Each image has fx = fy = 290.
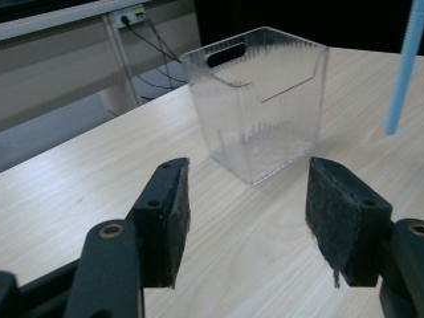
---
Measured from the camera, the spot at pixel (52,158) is 39 cm away.
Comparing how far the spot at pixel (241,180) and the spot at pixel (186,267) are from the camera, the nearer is the spot at pixel (186,267).
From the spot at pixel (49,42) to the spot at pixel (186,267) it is 136 cm.
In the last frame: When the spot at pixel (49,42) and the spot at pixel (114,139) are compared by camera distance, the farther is the spot at pixel (49,42).
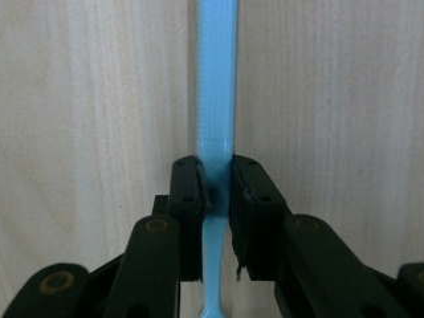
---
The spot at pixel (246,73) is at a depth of 10 cm.
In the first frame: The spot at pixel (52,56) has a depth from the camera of 128 cm.
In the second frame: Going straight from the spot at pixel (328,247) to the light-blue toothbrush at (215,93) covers 5 cm.
